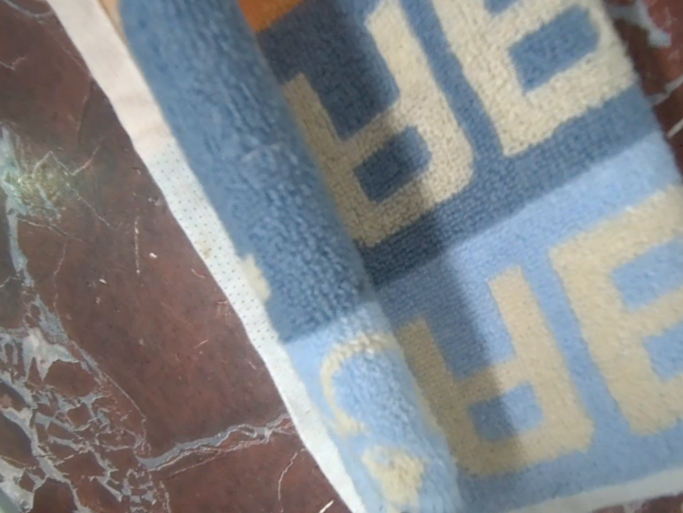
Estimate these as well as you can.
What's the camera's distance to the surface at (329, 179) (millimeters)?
107 millimeters
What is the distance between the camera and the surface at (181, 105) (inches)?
3.9 inches
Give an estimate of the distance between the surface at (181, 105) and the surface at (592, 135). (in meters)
0.087 meters
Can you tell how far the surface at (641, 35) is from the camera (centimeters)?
9.2 centimeters
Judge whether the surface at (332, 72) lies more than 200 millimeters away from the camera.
no
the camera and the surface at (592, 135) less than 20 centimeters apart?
yes
